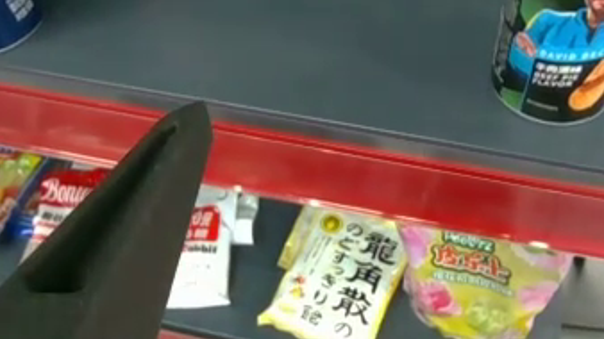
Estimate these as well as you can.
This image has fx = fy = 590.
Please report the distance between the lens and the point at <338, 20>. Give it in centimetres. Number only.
34.9
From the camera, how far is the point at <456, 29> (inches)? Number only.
13.2
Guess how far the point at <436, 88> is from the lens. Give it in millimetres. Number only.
307
